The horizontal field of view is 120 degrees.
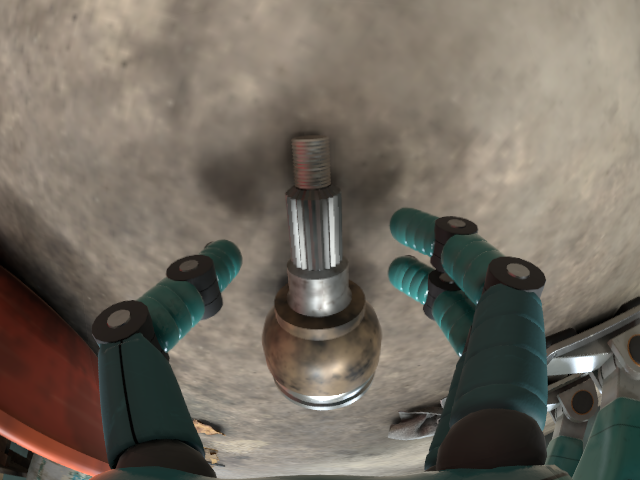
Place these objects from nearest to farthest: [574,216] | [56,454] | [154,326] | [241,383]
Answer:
[154,326] < [56,454] < [574,216] < [241,383]

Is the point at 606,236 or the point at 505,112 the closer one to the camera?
the point at 505,112

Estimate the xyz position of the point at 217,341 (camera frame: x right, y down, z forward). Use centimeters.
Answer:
(-8.7, 8.6, 23.9)

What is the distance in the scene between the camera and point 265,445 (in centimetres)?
53.2

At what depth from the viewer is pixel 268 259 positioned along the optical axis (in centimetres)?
17.7

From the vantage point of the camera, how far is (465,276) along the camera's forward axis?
0.084 m

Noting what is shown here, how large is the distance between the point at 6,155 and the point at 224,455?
2.793 feet

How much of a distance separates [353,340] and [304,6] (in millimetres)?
148

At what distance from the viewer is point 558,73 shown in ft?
0.336

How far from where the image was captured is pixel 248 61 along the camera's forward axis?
0.348ft

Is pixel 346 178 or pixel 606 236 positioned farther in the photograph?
pixel 606 236

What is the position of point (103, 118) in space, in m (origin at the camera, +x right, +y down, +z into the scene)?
(-0.105, -0.059, 0.114)

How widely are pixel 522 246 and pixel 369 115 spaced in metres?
0.142

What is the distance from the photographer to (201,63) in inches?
4.12

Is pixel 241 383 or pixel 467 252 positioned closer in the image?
pixel 467 252

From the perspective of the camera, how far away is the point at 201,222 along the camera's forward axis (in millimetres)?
158

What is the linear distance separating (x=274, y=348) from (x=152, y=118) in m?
0.127

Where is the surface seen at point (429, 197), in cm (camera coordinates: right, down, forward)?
(5.7, -2.2, 15.2)

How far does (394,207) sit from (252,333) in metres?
0.149

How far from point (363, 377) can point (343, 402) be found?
0.021 meters

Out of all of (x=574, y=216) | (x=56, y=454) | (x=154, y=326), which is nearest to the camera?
(x=154, y=326)

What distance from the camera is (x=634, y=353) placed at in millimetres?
206

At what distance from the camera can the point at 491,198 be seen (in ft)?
0.499
